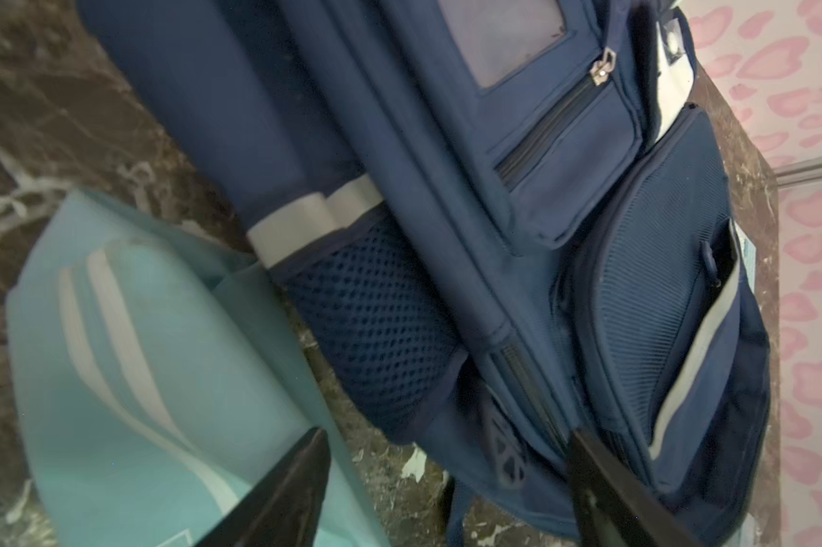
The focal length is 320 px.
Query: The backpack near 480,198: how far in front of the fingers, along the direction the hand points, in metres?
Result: 0.045m
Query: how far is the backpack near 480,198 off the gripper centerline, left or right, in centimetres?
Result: 1.2cm to the right
